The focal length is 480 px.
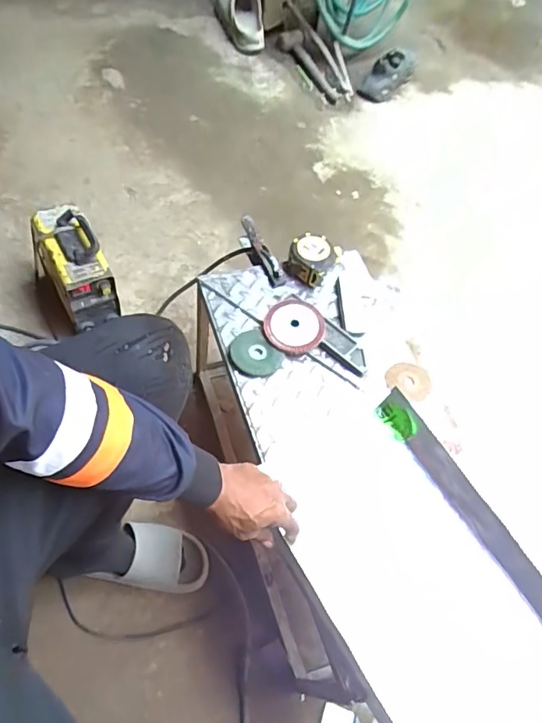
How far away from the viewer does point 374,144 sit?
166.0cm

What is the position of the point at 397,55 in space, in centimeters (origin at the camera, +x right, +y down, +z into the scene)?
(42.0, -102.2, 191.3)

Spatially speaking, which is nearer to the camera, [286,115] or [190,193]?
[190,193]

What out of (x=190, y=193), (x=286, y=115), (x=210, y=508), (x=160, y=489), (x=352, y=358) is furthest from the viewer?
(x=286, y=115)

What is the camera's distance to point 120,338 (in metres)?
0.465

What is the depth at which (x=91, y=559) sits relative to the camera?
71.4 cm

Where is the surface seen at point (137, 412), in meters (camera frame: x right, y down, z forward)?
(-0.125, 0.050, 0.439)

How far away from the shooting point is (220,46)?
181.6 cm

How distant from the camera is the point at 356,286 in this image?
90.8 cm

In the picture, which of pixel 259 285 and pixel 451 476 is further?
pixel 259 285

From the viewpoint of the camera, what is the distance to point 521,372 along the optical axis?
1402 millimetres

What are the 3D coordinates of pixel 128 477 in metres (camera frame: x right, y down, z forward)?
(-0.129, 0.106, 0.414)

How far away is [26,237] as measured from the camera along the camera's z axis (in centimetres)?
125.7

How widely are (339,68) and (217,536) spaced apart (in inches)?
67.44

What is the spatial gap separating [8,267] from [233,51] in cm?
114.8

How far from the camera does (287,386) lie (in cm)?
76.0

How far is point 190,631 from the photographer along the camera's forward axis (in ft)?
2.586

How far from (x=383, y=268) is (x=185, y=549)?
93.3 cm

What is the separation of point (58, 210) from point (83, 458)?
0.825 metres

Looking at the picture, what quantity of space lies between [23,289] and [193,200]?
1.698ft

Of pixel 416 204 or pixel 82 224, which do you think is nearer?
pixel 82 224

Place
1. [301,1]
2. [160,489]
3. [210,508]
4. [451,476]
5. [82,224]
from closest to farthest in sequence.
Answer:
[160,489]
[210,508]
[451,476]
[82,224]
[301,1]

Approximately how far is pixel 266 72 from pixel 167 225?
0.702m
